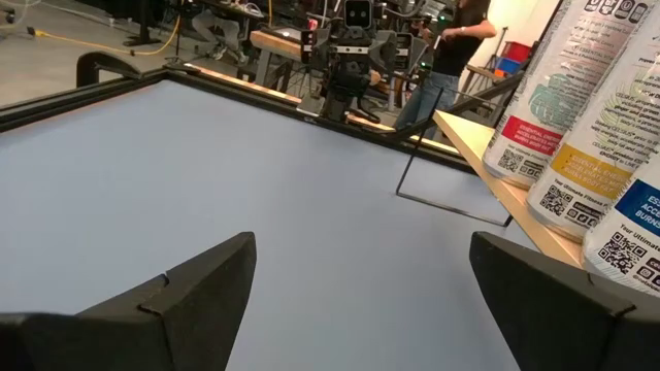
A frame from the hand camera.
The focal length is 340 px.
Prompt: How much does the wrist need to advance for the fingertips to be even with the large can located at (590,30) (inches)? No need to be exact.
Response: 6 in.

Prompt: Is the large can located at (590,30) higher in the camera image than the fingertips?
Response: Yes.

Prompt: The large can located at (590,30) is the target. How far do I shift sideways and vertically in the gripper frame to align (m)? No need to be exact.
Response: 0.16 m to the right / 0.08 m up.

